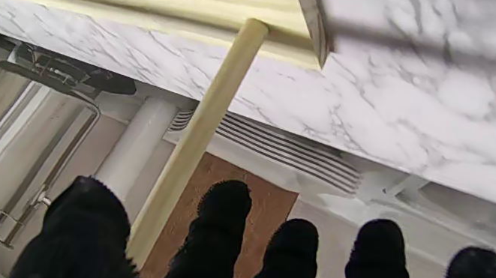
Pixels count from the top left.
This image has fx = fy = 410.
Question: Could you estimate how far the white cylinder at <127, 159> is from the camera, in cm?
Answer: 54.4 centimetres

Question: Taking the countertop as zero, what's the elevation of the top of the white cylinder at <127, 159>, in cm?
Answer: 13.9 centimetres

